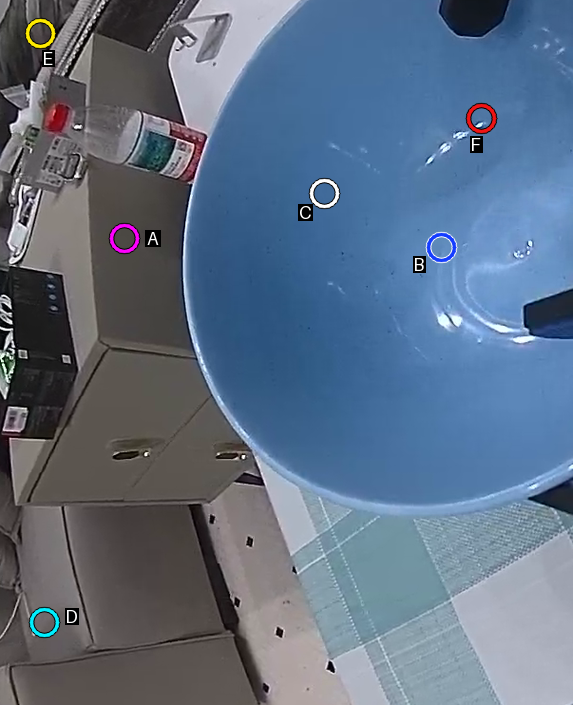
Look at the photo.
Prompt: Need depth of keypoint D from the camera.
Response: 1.127 m

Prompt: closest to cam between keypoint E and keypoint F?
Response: keypoint F

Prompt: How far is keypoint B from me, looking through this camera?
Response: 0.195 m

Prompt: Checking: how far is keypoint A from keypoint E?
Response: 1.224 m

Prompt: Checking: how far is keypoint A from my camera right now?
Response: 0.672 m

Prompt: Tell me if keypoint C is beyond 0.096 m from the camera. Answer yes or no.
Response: yes

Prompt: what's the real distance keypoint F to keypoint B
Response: 0.049 m

